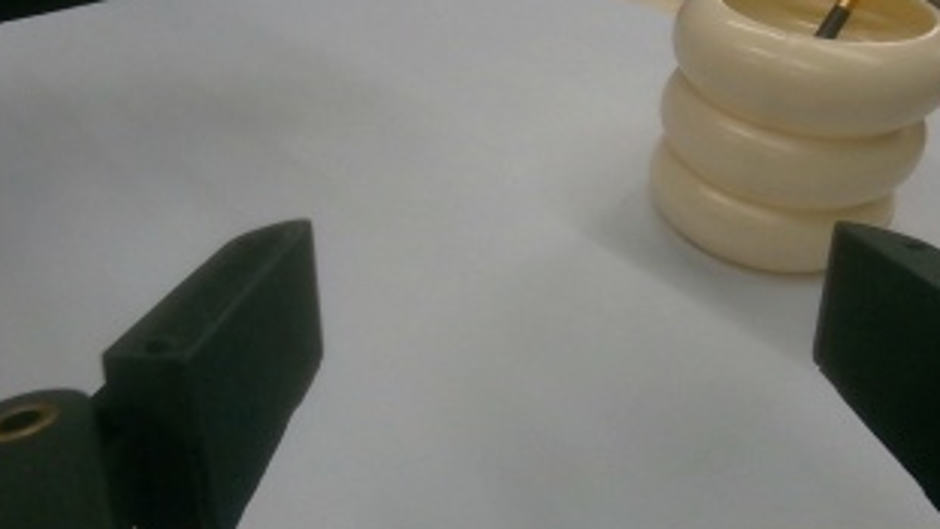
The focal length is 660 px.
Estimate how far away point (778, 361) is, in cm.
23.6
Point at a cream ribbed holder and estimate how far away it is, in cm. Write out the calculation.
Pixel: (793, 110)
Endpoints: (666, 91), (920, 147)
Size in the image = sqrt((920 - 666)^2 + (147 - 91)^2) = 260 px
Actual size ≈ 9.5 cm
Distance = focal length * actual size / size in the image = 660 * 9.5 / 260 = 24.1 cm
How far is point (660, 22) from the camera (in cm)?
47.9
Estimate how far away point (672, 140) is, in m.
0.27
